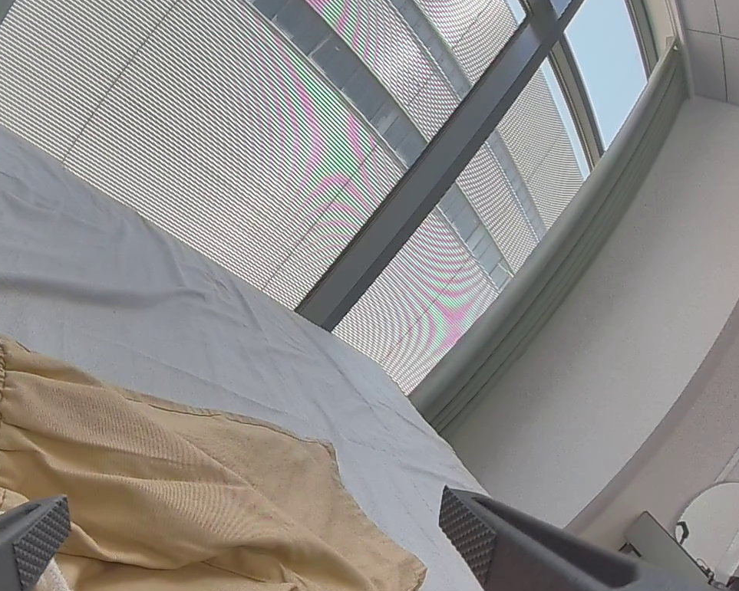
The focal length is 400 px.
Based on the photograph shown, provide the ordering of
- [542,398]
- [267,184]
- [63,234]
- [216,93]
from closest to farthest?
1. [63,234]
2. [216,93]
3. [267,184]
4. [542,398]

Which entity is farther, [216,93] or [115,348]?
[216,93]

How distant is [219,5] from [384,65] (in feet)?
1.957

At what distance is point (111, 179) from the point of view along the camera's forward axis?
925 mm

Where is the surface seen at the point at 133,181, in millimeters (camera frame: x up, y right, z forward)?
(338, -654, 965)

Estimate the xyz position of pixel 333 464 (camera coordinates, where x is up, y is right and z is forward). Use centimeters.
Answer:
(-23.2, -4.1, 52.2)

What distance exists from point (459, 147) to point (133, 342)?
1.388 meters

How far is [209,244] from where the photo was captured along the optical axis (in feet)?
3.932

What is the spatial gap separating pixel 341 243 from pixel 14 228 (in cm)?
122.0

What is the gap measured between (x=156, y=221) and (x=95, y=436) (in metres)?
1.047

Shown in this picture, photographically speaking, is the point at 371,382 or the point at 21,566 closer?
the point at 21,566

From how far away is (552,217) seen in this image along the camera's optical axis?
2.070 meters

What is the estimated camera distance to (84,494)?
0.158 metres

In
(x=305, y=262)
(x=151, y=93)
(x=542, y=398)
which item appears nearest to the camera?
(x=151, y=93)

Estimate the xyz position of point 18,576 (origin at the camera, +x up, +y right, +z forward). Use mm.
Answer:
(-58, -65, 47)

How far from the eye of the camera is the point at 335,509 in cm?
44.1

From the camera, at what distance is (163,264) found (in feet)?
2.246

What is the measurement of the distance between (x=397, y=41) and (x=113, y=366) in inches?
54.79

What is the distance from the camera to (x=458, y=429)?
6.783ft

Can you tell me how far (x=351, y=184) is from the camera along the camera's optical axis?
1.425m

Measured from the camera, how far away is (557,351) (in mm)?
2056

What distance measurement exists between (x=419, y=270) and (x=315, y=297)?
45.3cm

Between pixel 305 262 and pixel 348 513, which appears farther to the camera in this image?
pixel 305 262
